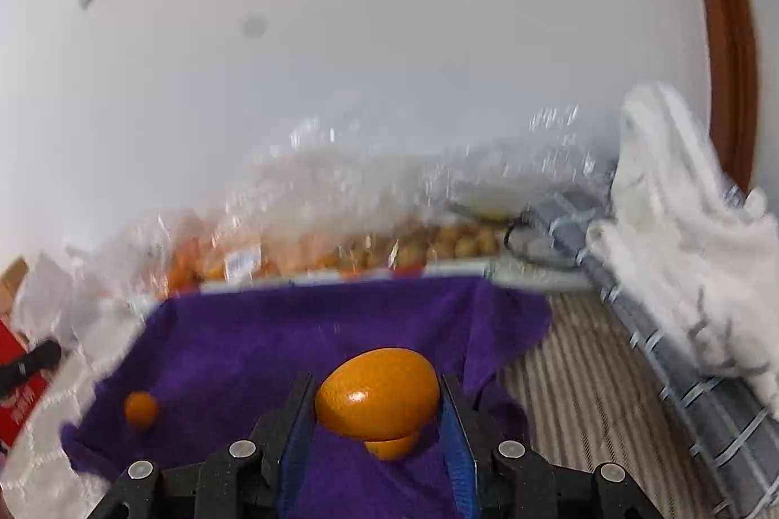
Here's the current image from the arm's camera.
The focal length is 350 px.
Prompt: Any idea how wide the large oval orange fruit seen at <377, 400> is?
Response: ~3.8 cm

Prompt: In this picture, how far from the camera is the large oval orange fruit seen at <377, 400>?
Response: ~9.6 cm

